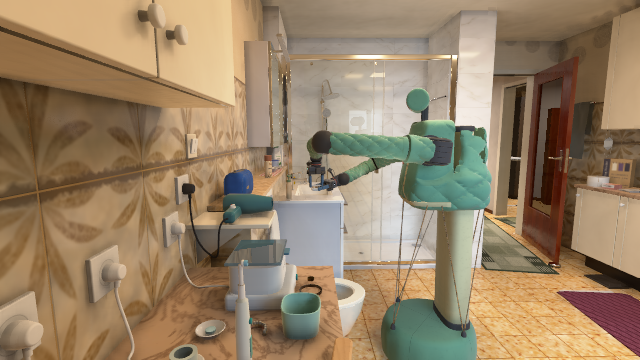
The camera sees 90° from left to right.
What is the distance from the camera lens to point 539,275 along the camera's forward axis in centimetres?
296.7

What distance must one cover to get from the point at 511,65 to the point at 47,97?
14.415 feet

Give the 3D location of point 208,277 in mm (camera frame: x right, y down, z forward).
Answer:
(-344, 301, 998)

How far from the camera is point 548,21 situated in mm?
3111

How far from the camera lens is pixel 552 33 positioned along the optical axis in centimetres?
348.0

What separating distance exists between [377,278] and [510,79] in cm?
377.9

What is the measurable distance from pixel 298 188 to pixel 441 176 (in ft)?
3.851

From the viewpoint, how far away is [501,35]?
354.0cm

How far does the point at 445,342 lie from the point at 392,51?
2.997 meters

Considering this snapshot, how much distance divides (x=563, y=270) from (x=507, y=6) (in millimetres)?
2464

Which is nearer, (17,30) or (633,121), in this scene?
(17,30)

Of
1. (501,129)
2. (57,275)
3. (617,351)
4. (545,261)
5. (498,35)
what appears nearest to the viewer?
(57,275)

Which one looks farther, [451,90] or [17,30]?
[451,90]

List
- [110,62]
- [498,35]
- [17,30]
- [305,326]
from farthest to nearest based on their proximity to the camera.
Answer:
[498,35], [305,326], [110,62], [17,30]

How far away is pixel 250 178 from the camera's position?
1.411m

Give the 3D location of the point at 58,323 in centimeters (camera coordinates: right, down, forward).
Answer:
(-42.3, 23.2, 52.3)

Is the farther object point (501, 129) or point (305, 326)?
point (501, 129)

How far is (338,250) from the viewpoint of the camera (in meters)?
2.036

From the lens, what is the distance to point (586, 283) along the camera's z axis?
9.194ft

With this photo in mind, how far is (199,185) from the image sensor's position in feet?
3.854

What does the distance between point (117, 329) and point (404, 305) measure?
5.684 feet

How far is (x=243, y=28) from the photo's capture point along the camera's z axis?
6.414ft

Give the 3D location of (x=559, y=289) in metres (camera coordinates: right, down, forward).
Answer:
(1.998, 0.913, 2.697)
